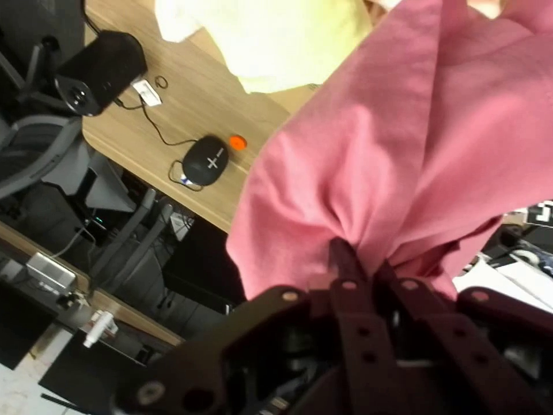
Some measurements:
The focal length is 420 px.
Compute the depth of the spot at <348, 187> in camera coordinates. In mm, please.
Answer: 158
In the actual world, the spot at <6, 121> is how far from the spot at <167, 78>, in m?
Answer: 1.554
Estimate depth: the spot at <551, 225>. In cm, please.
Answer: 77.5
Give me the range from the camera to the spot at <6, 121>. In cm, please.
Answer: 207.3
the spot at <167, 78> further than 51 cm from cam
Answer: Yes
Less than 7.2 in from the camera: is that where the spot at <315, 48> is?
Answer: No
